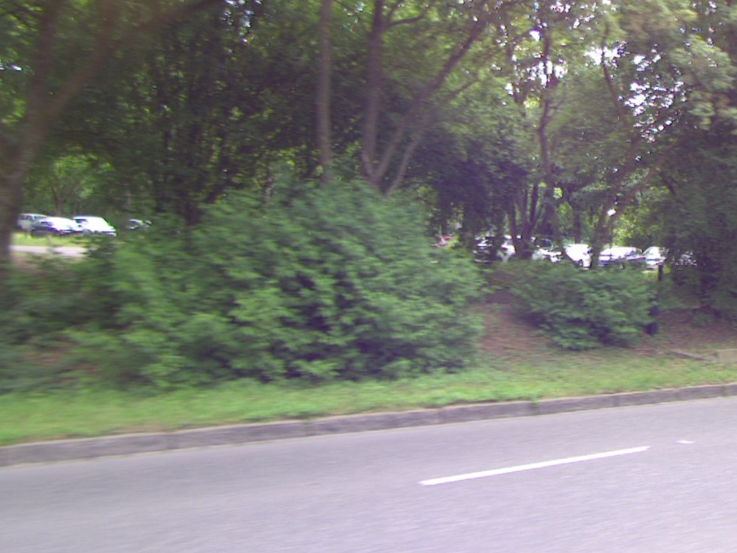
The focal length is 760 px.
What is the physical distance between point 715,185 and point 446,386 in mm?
8203

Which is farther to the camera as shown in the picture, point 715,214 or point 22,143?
point 715,214

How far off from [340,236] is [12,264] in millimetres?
4160

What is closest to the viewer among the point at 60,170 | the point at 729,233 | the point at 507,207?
the point at 729,233

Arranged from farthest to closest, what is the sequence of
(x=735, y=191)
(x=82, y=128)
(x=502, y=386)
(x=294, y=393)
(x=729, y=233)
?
(x=82, y=128), (x=729, y=233), (x=735, y=191), (x=502, y=386), (x=294, y=393)

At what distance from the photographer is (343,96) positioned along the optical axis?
51.0 ft

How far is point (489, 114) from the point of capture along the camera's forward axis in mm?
18676

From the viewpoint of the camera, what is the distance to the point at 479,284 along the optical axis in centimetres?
1145

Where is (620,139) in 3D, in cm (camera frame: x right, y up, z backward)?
(513, 270, -1488)

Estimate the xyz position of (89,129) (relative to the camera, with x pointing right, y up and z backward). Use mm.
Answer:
(-5616, 2921, -16964)

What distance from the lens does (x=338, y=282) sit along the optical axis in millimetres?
9879

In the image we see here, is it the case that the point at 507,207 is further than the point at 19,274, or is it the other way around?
the point at 507,207

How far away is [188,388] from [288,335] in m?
1.46

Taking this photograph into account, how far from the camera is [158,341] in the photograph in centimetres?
923

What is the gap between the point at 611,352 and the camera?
12.1 m

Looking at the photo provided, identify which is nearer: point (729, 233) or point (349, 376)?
point (349, 376)

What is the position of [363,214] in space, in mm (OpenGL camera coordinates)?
(-45, 829, -10617)

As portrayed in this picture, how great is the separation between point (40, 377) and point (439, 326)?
4.71m

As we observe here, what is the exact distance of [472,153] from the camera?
1845cm

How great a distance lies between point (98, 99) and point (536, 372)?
1204 cm

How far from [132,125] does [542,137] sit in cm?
850

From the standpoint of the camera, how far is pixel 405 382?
9.25 meters

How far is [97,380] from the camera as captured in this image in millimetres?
9110
